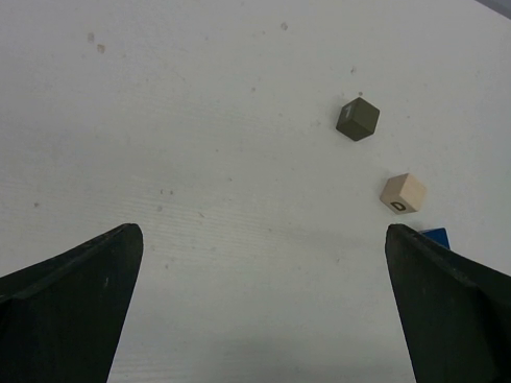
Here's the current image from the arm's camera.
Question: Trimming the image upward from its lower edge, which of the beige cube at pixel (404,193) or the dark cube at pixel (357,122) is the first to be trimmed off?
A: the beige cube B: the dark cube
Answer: A

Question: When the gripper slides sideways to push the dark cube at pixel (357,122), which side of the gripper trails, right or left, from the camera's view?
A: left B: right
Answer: A

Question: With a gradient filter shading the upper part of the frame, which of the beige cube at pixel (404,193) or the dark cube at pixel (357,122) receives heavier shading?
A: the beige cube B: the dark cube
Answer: B

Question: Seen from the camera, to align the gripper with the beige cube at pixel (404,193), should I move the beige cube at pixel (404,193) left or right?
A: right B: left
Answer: B

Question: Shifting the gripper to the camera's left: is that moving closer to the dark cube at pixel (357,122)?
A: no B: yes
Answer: A

